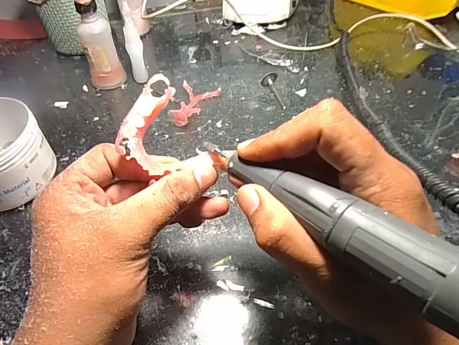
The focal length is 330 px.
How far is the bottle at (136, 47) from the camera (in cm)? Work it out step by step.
Edges: (123, 2), (143, 83)
Real size ≈ 9.9 cm
Size in the image = √((143 − 123)² + (83 − 2)²) = 83 px
Distance from the camera = focal length × real size / size in the image = 330 × 9.9 / 83 = 39.4 cm
